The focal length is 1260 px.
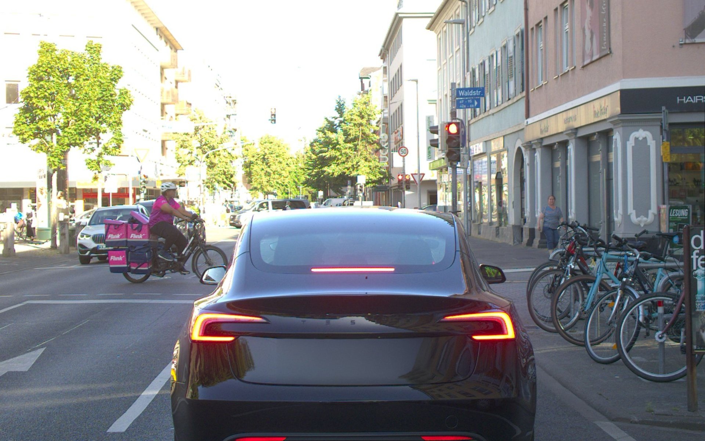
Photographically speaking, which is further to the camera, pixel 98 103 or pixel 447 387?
pixel 98 103

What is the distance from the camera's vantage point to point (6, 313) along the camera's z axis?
1752 centimetres

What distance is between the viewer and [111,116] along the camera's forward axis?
5322 cm

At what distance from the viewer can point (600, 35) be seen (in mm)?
30441

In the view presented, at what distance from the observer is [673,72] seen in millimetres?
26968

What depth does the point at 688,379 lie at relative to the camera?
32.5 ft

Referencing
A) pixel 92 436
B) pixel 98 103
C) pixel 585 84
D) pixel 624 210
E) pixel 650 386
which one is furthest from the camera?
pixel 98 103

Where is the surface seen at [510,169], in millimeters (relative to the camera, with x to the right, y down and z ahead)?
(5908, -1712, 46259)

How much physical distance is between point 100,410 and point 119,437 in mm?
1056

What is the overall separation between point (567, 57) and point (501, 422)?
30267mm

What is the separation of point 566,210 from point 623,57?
4.48 meters

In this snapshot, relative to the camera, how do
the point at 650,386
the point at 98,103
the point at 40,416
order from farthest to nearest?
the point at 98,103, the point at 650,386, the point at 40,416

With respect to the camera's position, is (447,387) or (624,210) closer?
(447,387)

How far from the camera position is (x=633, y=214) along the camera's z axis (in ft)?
89.8

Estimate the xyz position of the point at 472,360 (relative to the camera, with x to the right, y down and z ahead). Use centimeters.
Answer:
(55, 65, 571)

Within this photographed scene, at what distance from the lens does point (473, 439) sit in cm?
574

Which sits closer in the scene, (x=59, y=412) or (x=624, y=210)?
(x=59, y=412)

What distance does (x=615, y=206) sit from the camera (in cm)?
3002

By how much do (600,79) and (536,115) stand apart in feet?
31.8

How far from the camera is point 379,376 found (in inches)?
226

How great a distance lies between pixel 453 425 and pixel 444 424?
4 cm

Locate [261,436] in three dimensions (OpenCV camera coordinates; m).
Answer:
(-0.41, 1.00, 5.75)

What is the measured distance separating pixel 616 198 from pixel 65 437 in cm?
2353
